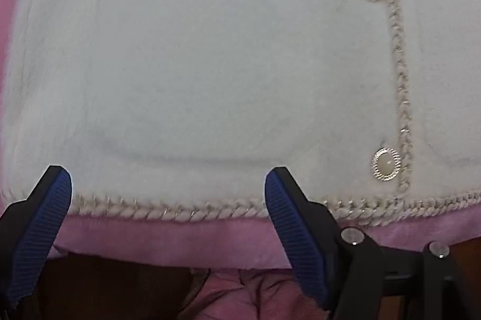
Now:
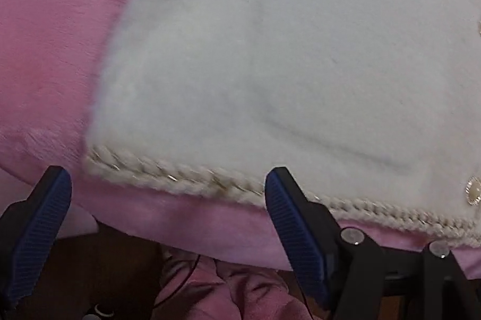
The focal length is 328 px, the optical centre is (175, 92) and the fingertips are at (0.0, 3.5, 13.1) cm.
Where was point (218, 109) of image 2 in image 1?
[67, 151]
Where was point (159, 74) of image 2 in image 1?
[29, 137]
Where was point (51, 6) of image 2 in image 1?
out of view
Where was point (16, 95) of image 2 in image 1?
out of view
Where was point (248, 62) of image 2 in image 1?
[84, 113]
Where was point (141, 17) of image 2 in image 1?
[11, 102]
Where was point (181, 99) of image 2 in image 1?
[41, 150]
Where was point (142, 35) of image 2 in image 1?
[16, 114]
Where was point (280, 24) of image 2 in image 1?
[106, 76]
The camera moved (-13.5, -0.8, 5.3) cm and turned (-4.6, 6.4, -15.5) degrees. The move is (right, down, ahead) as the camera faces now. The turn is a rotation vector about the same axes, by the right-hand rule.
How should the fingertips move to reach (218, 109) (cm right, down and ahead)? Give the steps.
In image 1: (67, 151)
Lens distortion: small
Without the rotation = (67, 151) rotated by (4.6, -6.4, 15.5) degrees = (17, 89)
Parallax in x = 17 - 218 = -201 px
Pixels from centre = 17 - 175 = -158 px
Depth = (focal length · move right - pixels from centre · move ahead) / parallax = (328 · (-13.5) - (-158) · 5.3) / (-201) = (-4428 - (-837.4)) / (-201) = -3590.6 / (-201) = 17.9 cm
Right of the camera = (x - centre x) · depth / focal length = (218 - 175) · 17.9 / 328 = 2.3 cm
Down from the camera = (y - centre y) · depth / focal length = (109 - 92) · 17.9 / 328 = 0.9 cm
Offset = (right, down, depth) - fingertips = (2.3, 0.9, 17.9) - (0.0, 3.5, 13.1) = (2.3, -2.6, 4.8) cm
Would closing now pinch that exact spot? no
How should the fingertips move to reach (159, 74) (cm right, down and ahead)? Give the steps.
In image 1: (29, 137)
Lens distortion: too large to triangulate
Estimated depth ≈ 17.5 cm
Right of the camera = (x - centre x) · depth / focal length = (159 - 175) · 17.5 / 328 = -0.9 cm
Down from the camera = (y - centre y) · depth / focal length = (74 - 92) · 17.5 / 328 = -1.0 cm
Offset = (right, down, depth) - fingertips = (-0.9, -1.0, 17.5) - (0.0, 3.5, 13.1) = (-0.9, -4.5, 4.4) cm
Would closing now pinch that exact spot? no
